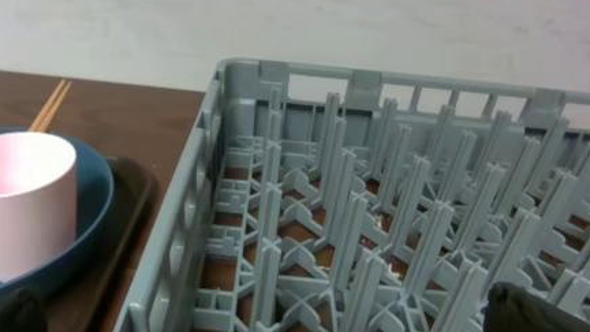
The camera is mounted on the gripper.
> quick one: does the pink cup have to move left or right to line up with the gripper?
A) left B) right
B)
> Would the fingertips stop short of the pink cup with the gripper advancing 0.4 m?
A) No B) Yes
A)
